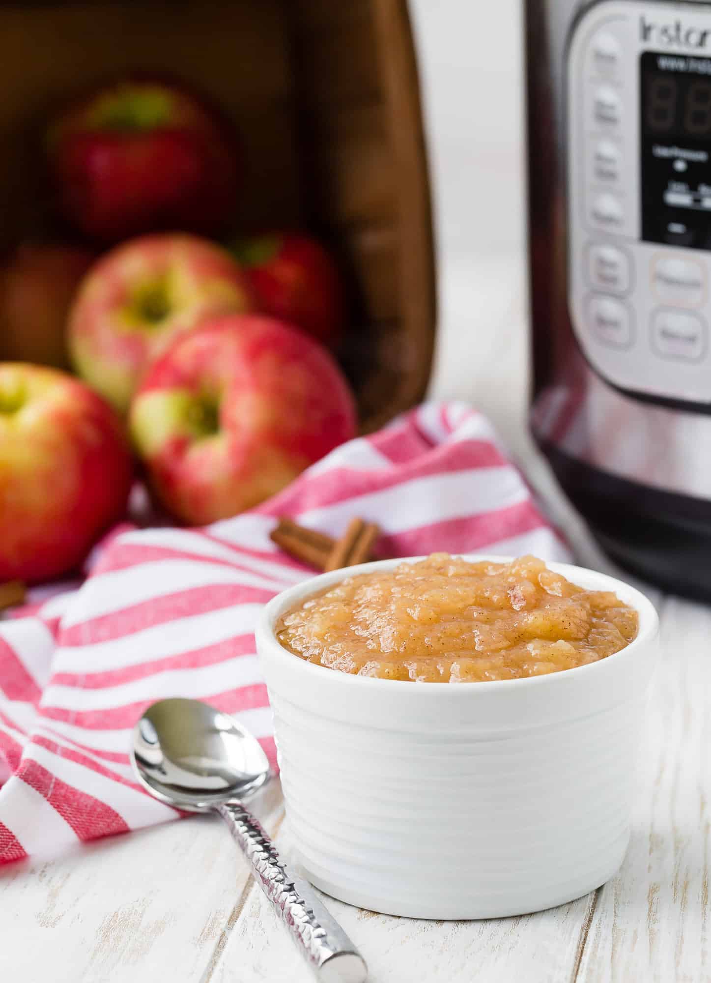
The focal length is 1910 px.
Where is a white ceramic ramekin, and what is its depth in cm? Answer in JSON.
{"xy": [460, 774], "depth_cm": 41.1}
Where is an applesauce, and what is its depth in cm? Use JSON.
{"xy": [459, 621], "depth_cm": 43.3}
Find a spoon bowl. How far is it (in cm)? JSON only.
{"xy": [196, 756], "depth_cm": 48.5}
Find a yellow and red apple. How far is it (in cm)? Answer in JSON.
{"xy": [238, 415], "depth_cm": 66.9}
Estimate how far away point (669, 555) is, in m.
0.59
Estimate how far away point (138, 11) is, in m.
0.84
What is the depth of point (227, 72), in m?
0.86
